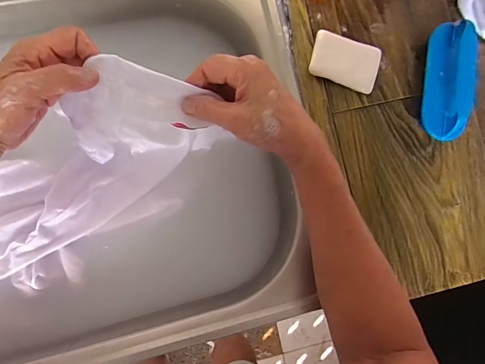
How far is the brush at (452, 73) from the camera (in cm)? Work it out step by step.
Opposite edges: (456, 21), (443, 142)
Actual size parallel to the image plane ≈ 13.2 cm
Size in pixels = √((456 − 443)² + (142 − 21)²) = 122 px
Focal length ≈ 380 px
Depth = focal length × actual size ÷ size in pixels = 380 × 13.2 ÷ 122 = 41.1 cm
